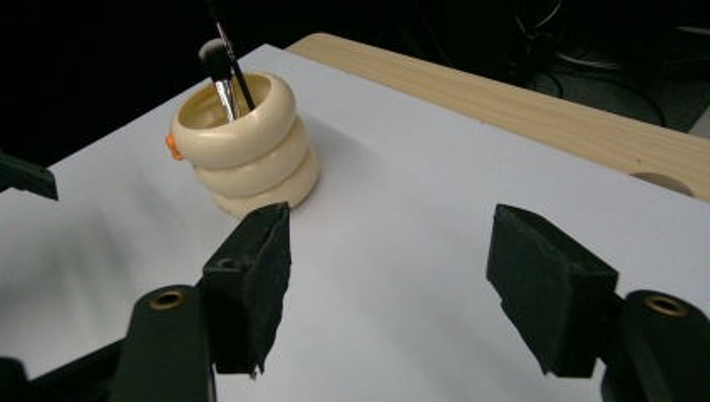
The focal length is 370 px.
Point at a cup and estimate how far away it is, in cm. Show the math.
Position in the image: (250, 154)
Endpoints: (193, 167), (303, 125)
Apparent size = √((303 - 193)² + (167 - 125)²) = 118 px
Physical size ≈ 9.3 cm
Distance from the camera = focal length × physical size / apparent size = 370 × 9.3 / 118 = 29.2 cm
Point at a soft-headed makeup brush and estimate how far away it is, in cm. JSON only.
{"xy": [213, 52], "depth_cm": 29.5}
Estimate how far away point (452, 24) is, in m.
1.32
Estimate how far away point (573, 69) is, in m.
1.53
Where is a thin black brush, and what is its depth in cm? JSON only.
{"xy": [240, 76], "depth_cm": 30.7}
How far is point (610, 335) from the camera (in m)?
0.07
